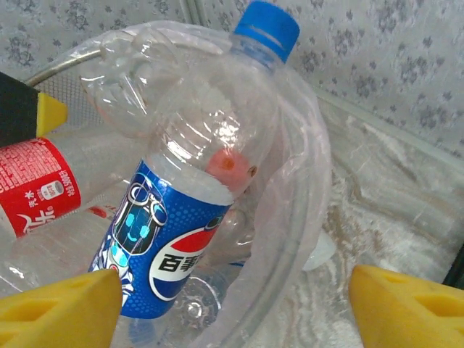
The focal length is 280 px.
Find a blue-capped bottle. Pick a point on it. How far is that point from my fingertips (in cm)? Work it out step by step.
Where the fingertips would meet: pixel (236, 281), depth ≈ 9.3 cm
Blue-capped bottle: pixel (216, 119), depth ≈ 14.1 cm
Forward = object depth − fingertip depth = 14.1 − 9.3 = 4.8 cm
Right of the fingertips ≈ -0.9 cm
Down from the fingertips ≈ -6.3 cm
Total distance = √(forward² + right² + down²) = √(4.8² + (-0.9)² + (-6.3)²) = 8.0 cm
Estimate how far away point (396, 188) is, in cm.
43.4
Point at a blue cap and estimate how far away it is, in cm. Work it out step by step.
Position in the image: (264, 22)
Edges: (244, 13), (295, 42)
Apparent size = √((295 − 244)² + (42 − 13)²) = 59 px
Physical size ≈ 2.8 cm
Distance = focal length × physical size ÷ apparent size = 280 × 2.8 ÷ 59 = 13.3 cm
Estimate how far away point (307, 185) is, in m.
0.15
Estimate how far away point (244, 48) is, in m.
0.14
